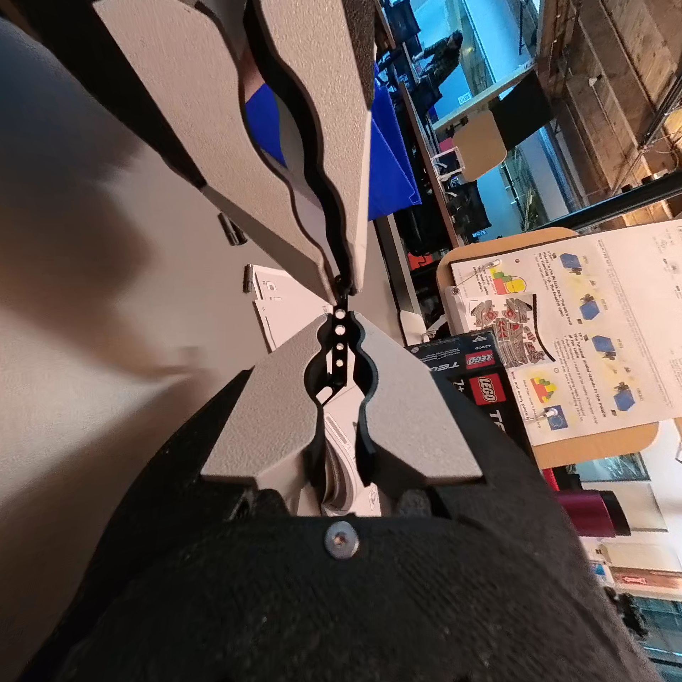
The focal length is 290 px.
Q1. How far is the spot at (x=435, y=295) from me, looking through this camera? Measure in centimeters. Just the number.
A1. 177.8

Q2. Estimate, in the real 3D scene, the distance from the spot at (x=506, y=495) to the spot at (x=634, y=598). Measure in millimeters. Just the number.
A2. 7557

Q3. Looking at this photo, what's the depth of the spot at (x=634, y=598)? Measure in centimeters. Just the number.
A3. 450.9

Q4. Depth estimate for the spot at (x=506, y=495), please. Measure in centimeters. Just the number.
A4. 6.0

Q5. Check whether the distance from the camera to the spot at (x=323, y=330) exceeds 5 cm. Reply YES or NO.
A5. YES

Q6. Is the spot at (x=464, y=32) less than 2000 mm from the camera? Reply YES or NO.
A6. NO

